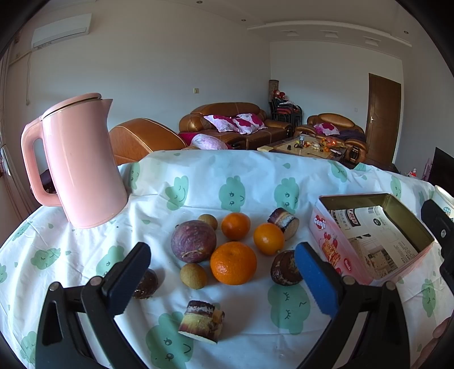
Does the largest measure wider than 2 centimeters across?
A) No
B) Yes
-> B) Yes
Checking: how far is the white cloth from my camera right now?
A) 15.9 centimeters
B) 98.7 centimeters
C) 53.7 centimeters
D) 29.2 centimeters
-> D) 29.2 centimeters
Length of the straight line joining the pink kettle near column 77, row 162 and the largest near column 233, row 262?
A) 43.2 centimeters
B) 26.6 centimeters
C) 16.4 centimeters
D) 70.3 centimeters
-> B) 26.6 centimeters
